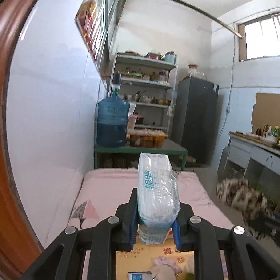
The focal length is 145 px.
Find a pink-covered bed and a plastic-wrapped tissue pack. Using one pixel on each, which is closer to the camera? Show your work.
Pink-covered bed: at (114, 185), depth ~ 57.1 cm
Plastic-wrapped tissue pack: at (155, 194), depth ~ 8.4 cm
Comparison: 8.4 < 57.1
Closer: plastic-wrapped tissue pack
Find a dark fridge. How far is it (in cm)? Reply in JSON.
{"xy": [195, 117], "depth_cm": 219.7}
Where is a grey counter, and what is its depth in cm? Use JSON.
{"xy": [262, 155], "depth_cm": 106.6}
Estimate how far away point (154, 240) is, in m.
0.108
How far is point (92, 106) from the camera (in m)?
0.851
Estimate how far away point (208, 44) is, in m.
2.323
